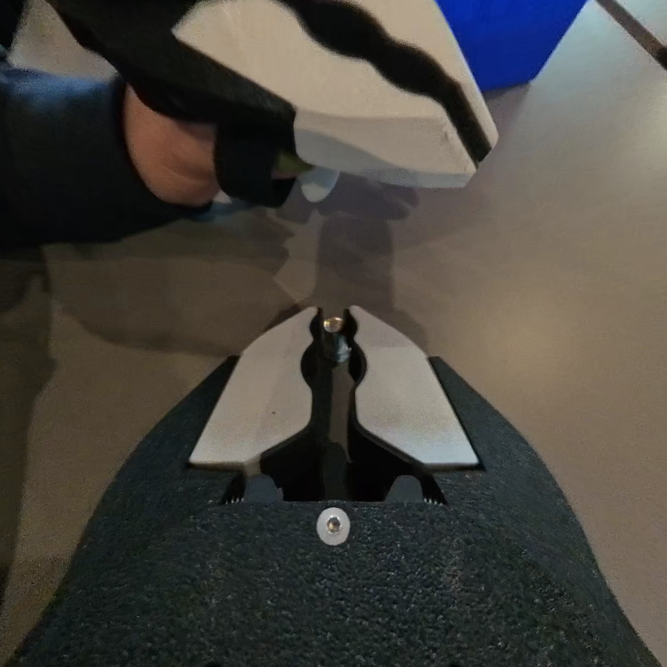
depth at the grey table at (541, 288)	7.0 inches
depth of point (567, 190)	8.1 inches
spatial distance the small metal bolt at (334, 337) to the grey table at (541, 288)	5.6 inches
